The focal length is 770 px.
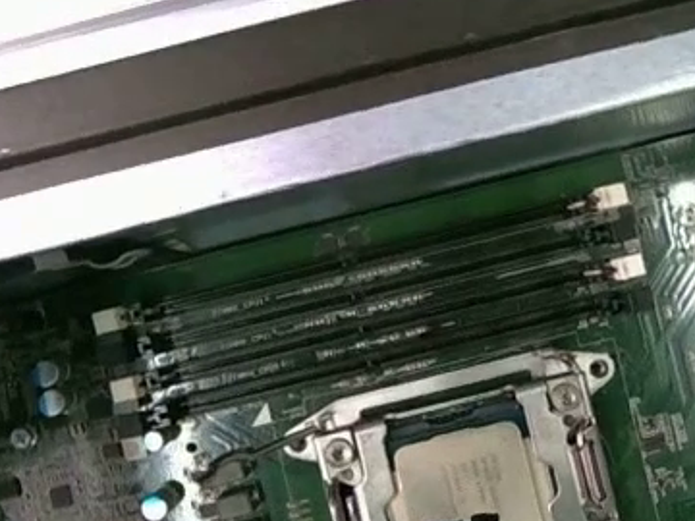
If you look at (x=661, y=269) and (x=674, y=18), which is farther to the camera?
(x=661, y=269)

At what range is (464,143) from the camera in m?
0.084

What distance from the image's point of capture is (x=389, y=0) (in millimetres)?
84

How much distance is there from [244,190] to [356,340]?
0.151m

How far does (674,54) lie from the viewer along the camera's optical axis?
0.081 meters

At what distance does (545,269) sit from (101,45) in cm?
16.8

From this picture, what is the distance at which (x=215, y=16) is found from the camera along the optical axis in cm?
26.6

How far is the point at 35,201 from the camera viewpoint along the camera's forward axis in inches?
3.48

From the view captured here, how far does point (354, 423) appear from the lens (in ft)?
0.755

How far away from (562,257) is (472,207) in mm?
31

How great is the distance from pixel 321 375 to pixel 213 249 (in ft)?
0.165

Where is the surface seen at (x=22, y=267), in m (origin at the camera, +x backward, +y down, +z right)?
(-0.191, 0.002, -0.077)

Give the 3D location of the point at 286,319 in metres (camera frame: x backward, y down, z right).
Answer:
(-0.235, 0.018, -0.018)

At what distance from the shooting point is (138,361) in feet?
0.751

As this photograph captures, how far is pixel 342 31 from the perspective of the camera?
8.4 cm

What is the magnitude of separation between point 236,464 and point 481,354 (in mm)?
80

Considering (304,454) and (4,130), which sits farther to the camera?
(304,454)

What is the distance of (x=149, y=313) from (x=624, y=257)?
0.141 m

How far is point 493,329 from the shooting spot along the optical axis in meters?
0.228

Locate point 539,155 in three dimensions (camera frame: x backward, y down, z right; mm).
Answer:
(-210, -29, 54)
